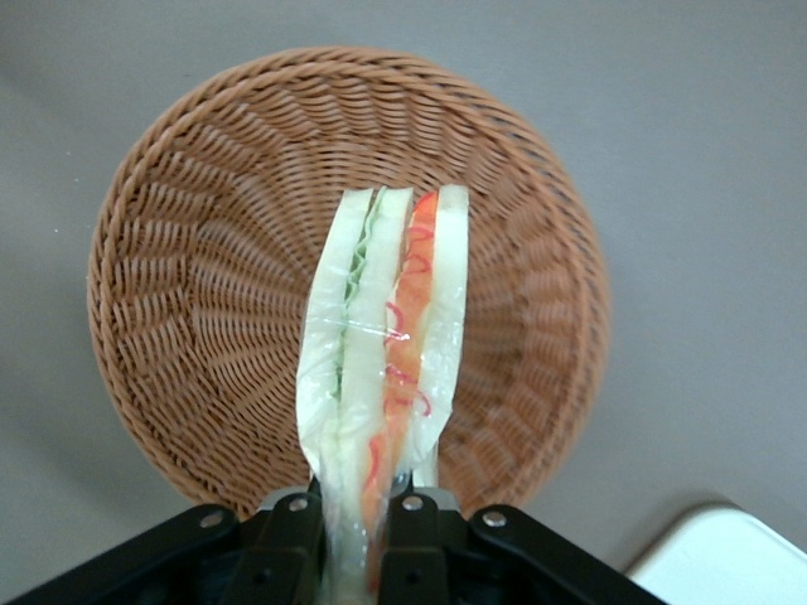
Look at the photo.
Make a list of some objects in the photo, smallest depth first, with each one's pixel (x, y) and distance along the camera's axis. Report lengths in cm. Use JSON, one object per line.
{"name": "brown wicker basket", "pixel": [209, 236], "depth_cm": 31.0}
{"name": "white plastic object", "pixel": [720, 555], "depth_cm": 33.9}

